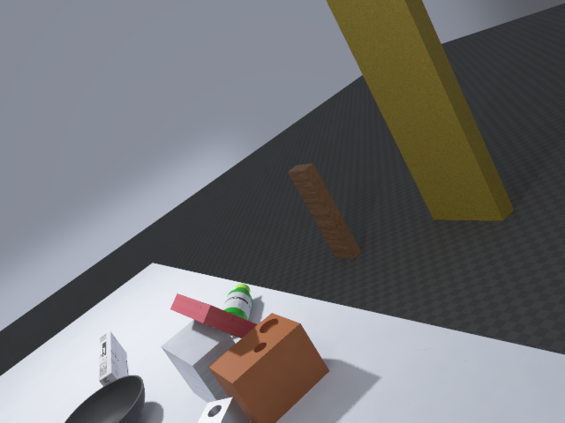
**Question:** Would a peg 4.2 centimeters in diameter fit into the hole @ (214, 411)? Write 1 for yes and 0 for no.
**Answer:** 0

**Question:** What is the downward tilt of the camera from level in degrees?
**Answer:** 17

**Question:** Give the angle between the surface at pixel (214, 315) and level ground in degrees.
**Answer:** 90

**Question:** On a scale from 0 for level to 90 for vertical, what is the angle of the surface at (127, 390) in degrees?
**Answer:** 56

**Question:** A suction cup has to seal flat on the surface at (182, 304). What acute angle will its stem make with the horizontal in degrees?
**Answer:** 59

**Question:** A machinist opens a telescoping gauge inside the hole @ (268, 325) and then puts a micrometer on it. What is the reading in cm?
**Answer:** 2.9

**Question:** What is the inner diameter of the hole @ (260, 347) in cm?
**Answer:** 1.9

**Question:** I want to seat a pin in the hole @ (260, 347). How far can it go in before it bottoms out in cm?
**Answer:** 0.9

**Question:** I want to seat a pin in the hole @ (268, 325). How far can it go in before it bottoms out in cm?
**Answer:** 0.8

